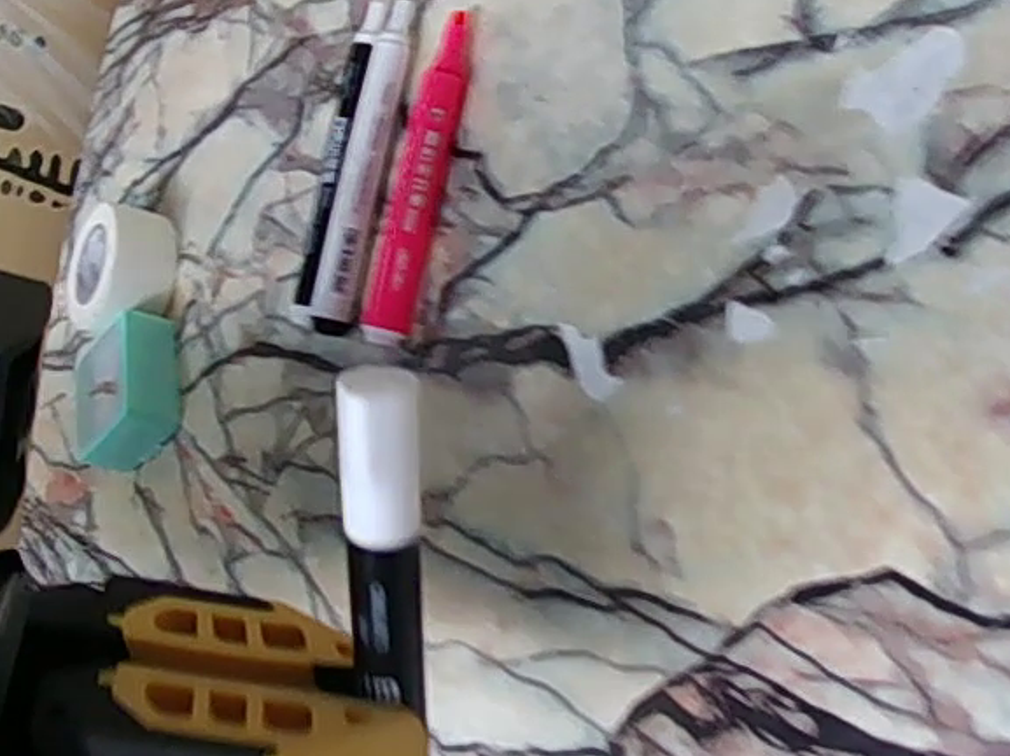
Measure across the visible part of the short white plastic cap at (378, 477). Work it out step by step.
Actual span ≈ 3.5 cm
Endpoints: (376, 368), (380, 550)
Span in the image = √((380 - 376)² + (550 - 368)²) = 182 px
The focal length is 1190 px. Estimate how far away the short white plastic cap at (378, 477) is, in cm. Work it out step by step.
Distance = focal length · actual span / span in the image = 1190 · 3.5 / 182 = 22.9 cm
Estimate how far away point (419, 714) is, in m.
0.231
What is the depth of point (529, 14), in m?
0.401
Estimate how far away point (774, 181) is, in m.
0.309
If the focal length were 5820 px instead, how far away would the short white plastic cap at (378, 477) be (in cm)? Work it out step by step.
Distance = focal length · actual span / span in the image = 5820 · 3.5 / 182 = 111.9 cm
